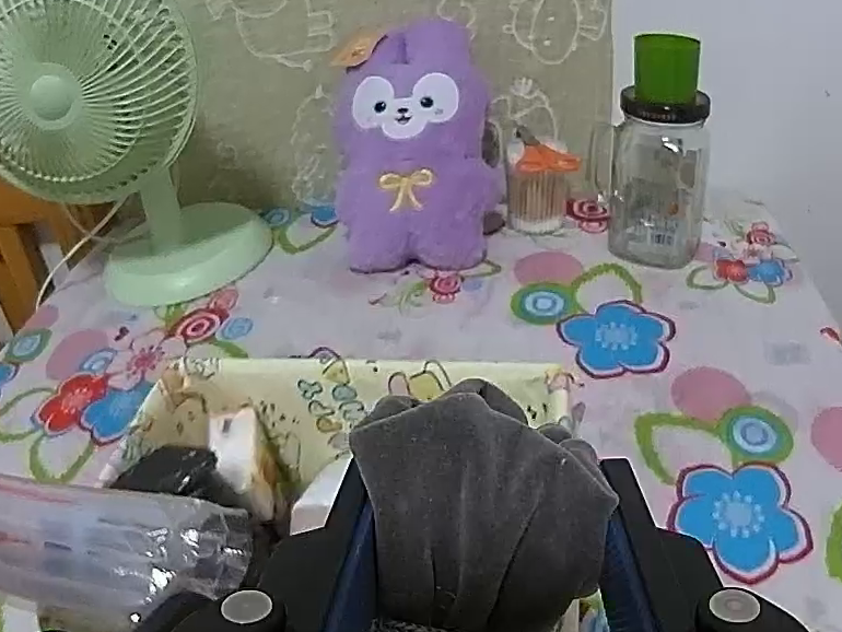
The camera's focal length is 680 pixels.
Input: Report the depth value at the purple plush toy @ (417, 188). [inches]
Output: Around 21.1 in.
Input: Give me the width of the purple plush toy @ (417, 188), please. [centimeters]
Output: Around 12.2 cm.
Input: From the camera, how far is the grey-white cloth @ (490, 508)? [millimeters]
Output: Around 104 mm.
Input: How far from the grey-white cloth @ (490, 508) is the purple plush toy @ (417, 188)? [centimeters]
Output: Around 45.5 cm.
